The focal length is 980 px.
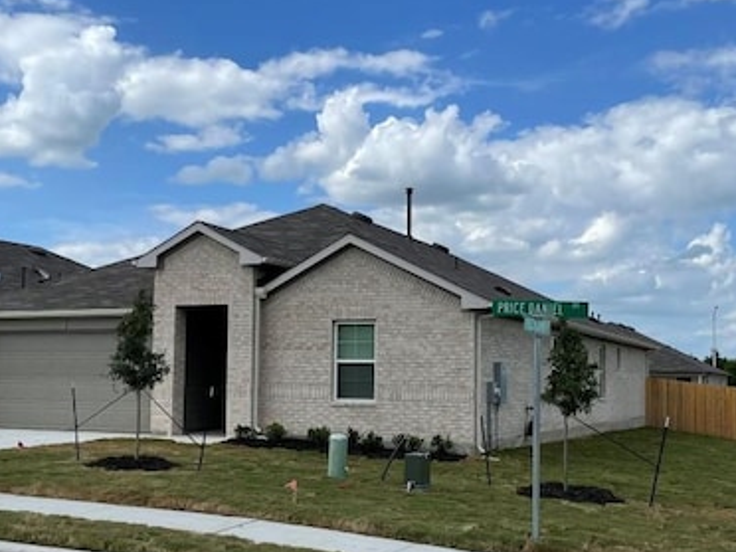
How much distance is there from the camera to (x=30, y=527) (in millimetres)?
9817

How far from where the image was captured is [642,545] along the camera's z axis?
386 inches

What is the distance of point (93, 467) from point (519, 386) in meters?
9.49

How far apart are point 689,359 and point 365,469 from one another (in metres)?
49.8

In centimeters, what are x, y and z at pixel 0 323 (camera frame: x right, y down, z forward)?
(-878, 114, 2328)

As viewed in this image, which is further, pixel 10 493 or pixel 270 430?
pixel 270 430

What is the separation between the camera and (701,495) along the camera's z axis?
1460 cm

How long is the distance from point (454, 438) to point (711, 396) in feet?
62.4

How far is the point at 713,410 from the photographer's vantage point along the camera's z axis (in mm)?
33810

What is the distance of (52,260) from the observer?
35856 millimetres

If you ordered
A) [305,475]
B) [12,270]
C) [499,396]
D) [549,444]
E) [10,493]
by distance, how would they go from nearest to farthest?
[10,493]
[305,475]
[499,396]
[549,444]
[12,270]

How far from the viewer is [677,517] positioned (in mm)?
12017

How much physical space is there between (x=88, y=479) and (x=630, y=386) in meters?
22.4

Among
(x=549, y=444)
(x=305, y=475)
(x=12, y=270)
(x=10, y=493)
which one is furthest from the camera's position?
(x=12, y=270)

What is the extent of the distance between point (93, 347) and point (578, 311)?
15013mm

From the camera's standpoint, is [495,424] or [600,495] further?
[495,424]

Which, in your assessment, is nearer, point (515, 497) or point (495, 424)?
point (515, 497)

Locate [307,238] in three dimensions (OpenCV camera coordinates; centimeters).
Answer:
(-146, -90, 2372)

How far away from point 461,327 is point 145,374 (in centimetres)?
598

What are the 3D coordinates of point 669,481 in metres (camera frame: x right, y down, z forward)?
(5.03, 3.43, 16.16)

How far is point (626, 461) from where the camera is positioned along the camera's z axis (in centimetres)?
1913

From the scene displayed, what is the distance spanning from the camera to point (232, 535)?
975 cm

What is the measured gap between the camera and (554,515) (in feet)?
37.6
